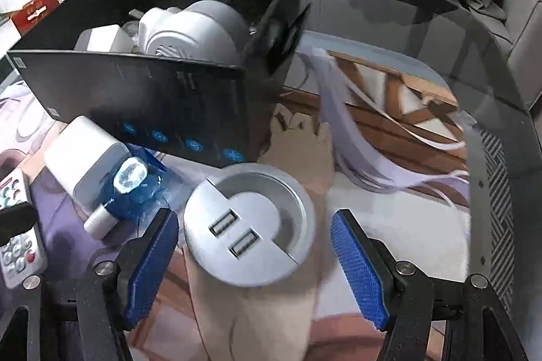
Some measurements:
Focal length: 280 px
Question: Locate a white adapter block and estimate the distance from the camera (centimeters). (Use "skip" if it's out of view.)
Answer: (85, 160), 12.5 centimetres

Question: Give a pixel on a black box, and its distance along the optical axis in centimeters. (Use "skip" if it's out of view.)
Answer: (161, 99), 11.4 centimetres

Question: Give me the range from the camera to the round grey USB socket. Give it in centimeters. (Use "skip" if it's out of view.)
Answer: Around 10.5 centimetres

